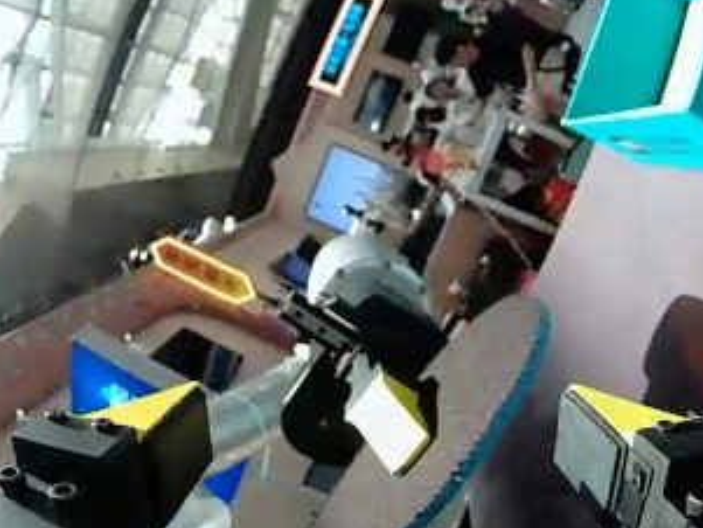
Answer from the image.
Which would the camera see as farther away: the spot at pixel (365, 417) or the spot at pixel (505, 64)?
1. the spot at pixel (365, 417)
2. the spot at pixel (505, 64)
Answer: 2
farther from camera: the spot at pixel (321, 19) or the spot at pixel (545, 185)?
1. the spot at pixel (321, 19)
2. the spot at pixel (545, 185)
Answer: 1
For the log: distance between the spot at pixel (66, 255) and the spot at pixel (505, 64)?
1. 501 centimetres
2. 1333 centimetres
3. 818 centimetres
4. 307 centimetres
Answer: 1
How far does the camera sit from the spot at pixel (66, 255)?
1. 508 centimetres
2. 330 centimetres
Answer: 1
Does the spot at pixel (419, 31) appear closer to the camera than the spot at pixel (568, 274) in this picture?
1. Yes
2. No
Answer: 2
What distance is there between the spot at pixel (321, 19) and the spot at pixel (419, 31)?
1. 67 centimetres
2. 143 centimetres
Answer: 2
